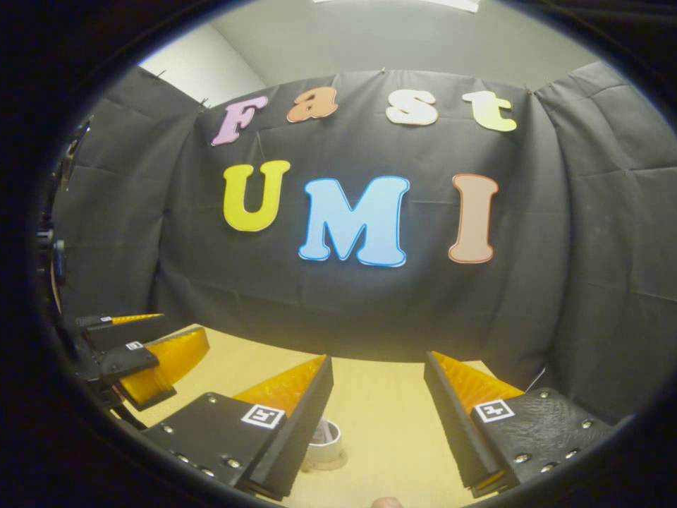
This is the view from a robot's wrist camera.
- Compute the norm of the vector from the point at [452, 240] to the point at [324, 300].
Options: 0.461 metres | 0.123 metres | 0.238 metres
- 0.461 metres
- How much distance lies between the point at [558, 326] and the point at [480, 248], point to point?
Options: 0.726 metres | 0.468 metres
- 0.468 metres
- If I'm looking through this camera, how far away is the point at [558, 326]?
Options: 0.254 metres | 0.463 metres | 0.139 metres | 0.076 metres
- 0.463 metres
